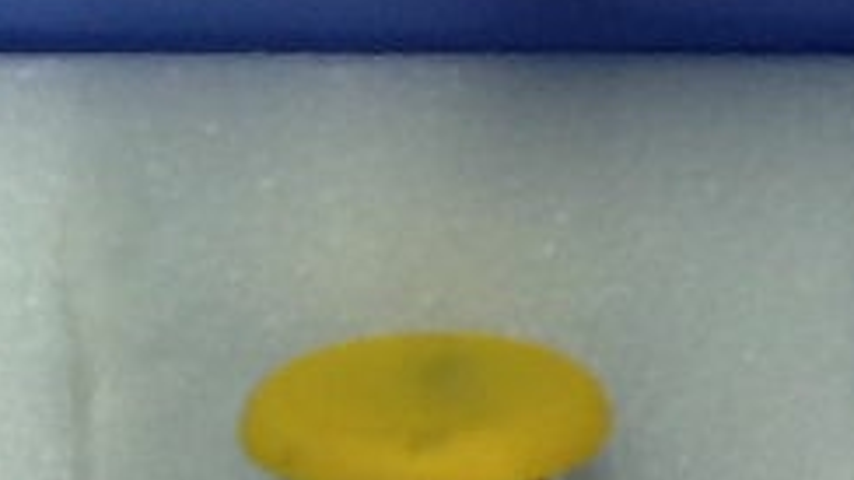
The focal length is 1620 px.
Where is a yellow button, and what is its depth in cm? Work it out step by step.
Location: (407, 418)
Endpoints: (243, 416), (610, 416)
Apparent size = 610 − 243 = 367 px
Actual size ≈ 3.8 cm
Distance from the camera = focal length × actual size / apparent size = 1620 × 3.8 / 367 = 16.8 cm
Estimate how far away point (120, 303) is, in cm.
18.6
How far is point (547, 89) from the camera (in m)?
0.186
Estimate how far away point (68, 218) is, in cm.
18.5
